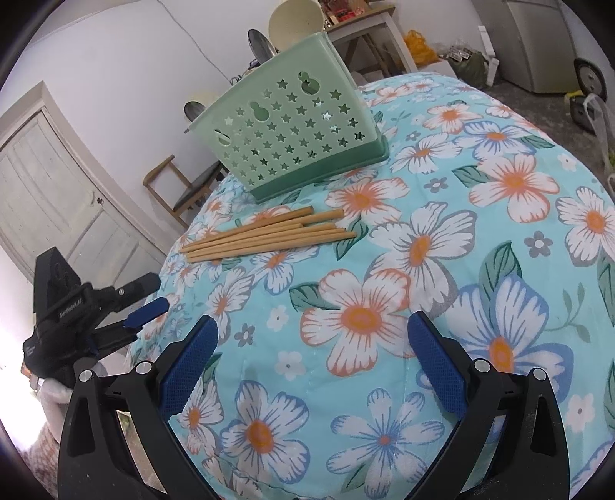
Tell me the depth offset from the point at x=339, y=453 to the point at x=287, y=232. Give it in cm. Return JSON.
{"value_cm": 12.4}

Camera-to-point at x=163, y=231 range? Give it in cm. Return JSON.
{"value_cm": 137.0}

Please tell me the depth of the point at x=277, y=249 as seen from the camera. Give it in cm. Return JSON.
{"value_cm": 19.6}

Could you estimate how far the point at x=379, y=402 is from the camera? Give it in cm. Return JSON.
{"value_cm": 8.4}

